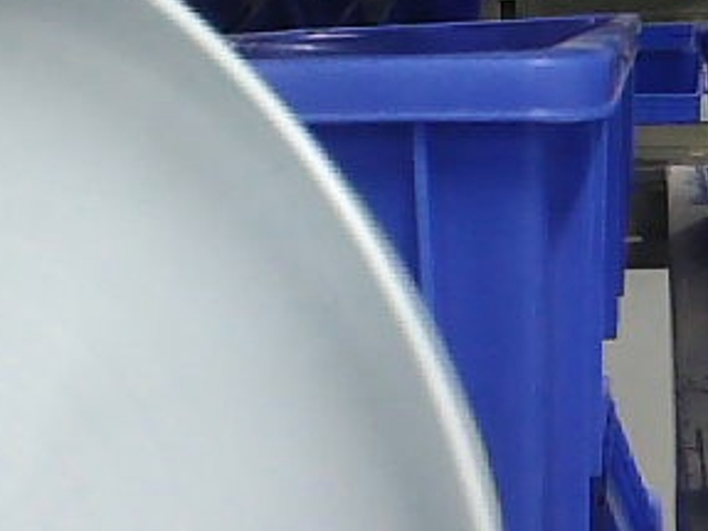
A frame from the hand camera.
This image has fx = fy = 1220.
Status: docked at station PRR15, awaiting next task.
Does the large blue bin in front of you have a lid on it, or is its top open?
The top of the large blue bin is open.
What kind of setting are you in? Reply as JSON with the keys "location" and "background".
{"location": "indoor storage or work area", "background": "plastic bins"}
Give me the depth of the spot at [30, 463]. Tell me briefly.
It's roughly 164 mm from the lens.
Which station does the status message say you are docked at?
Station PRR15
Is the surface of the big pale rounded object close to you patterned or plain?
It is plain and smooth, with a bright line along its curved edge.
